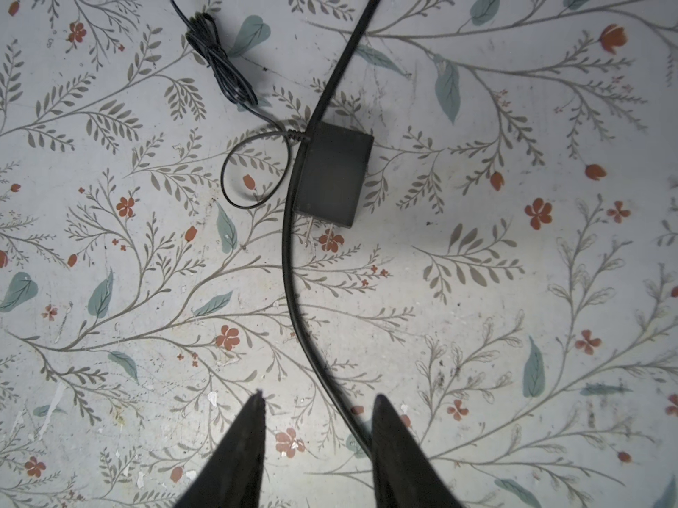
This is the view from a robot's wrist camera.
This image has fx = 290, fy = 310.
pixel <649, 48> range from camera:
18.1 cm
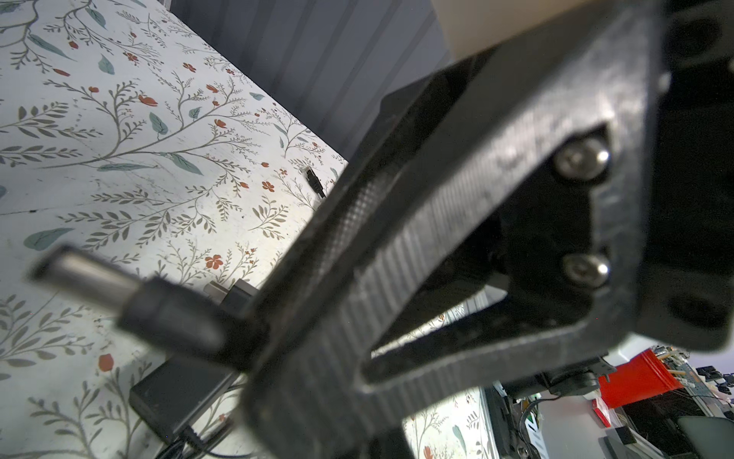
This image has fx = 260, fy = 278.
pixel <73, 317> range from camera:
15.6 cm
